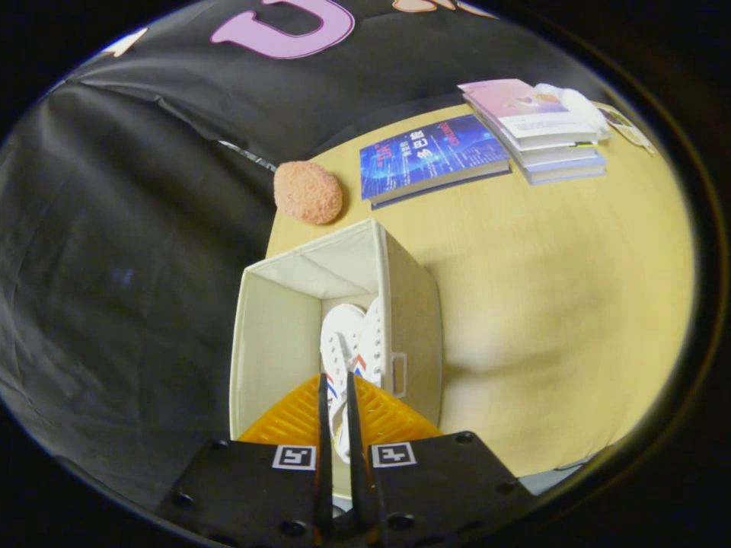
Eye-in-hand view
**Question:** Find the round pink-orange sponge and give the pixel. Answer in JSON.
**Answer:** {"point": [308, 191]}

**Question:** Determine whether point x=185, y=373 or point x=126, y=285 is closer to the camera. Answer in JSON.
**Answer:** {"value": "point x=126, y=285"}

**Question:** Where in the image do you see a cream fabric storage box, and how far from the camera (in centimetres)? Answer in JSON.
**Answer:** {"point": [273, 342], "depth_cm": 30.9}

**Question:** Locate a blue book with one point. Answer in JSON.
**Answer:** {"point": [432, 157]}

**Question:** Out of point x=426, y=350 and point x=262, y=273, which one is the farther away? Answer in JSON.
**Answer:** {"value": "point x=262, y=273"}

